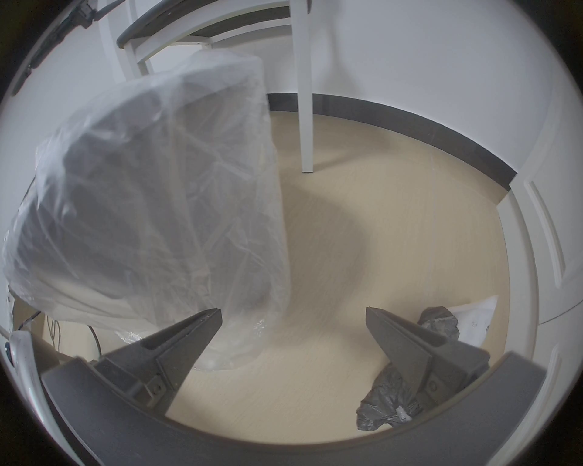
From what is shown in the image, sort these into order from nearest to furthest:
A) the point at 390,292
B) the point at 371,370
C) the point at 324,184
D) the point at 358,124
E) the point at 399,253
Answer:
the point at 371,370 → the point at 390,292 → the point at 399,253 → the point at 324,184 → the point at 358,124

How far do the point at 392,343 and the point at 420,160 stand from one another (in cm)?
56.0

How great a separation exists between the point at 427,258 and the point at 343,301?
176 mm

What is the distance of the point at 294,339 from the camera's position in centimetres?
18.8

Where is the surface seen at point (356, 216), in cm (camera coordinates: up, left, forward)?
(3.4, -12.4, 28.8)

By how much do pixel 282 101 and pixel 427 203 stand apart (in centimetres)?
76.7

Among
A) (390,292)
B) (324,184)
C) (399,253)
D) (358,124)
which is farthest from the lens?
(358,124)

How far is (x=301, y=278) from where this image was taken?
23.5cm

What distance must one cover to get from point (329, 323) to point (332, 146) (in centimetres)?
46.8

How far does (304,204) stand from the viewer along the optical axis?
0.315m

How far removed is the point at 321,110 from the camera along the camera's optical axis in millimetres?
589

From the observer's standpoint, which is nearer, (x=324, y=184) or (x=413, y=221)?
(x=413, y=221)

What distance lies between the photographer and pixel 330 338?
18.4 centimetres

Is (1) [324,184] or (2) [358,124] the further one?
(2) [358,124]

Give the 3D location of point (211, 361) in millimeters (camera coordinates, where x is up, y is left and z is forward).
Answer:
(-186, 117, 175)

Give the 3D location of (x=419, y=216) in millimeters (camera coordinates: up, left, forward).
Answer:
(37, -267, 272)

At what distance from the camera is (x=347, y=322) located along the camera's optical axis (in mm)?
192

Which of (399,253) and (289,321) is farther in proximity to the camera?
(399,253)

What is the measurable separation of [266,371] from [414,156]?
2.112 ft

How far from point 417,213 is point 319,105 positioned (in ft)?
2.039

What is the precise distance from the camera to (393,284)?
0.211 meters

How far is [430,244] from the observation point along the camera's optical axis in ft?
0.773

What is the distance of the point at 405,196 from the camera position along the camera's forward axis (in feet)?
0.994
